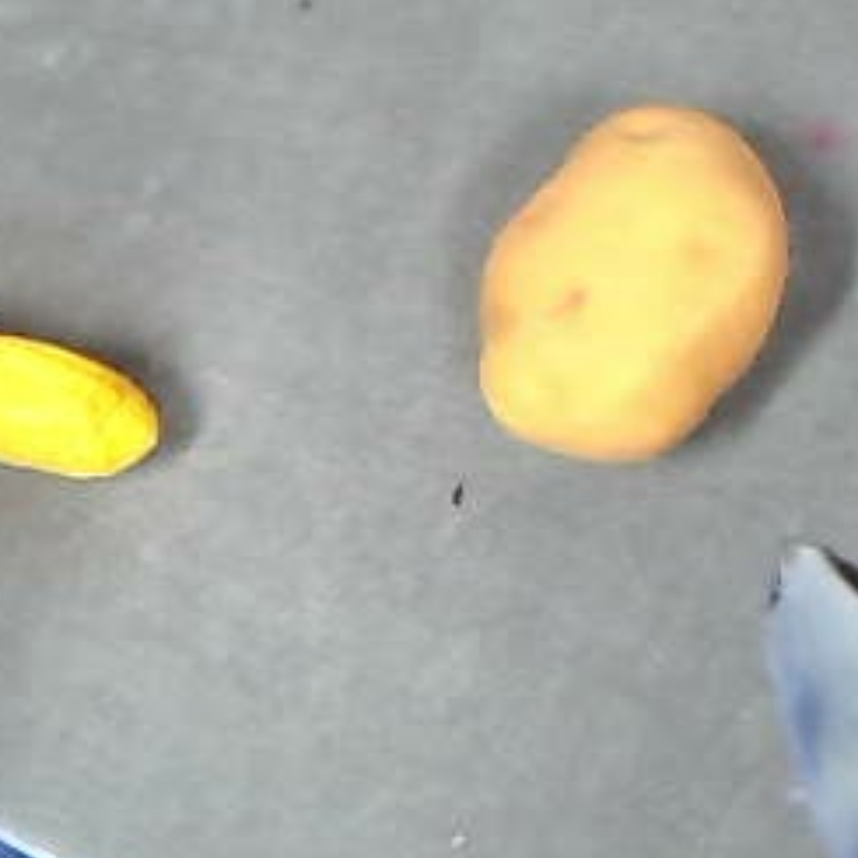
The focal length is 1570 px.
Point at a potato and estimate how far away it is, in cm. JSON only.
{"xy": [632, 285], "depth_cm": 36.2}
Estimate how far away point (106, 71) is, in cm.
50.9
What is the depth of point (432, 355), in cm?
43.2
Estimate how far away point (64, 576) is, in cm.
44.6
